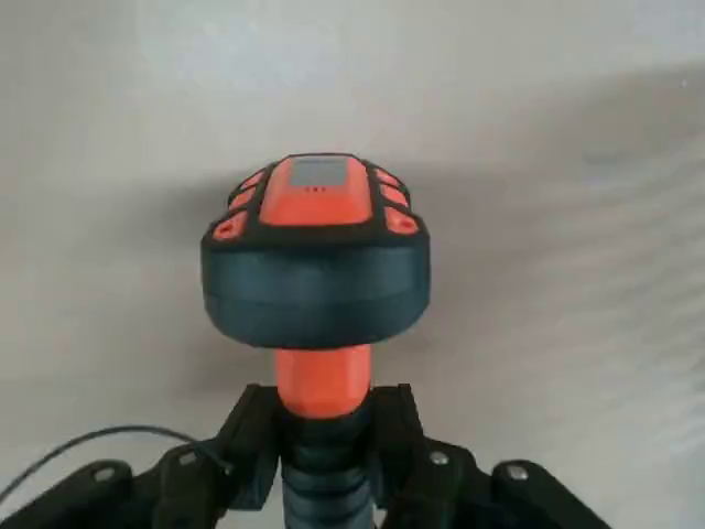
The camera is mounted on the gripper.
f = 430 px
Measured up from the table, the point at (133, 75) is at 0 cm.
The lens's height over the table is 20 cm.
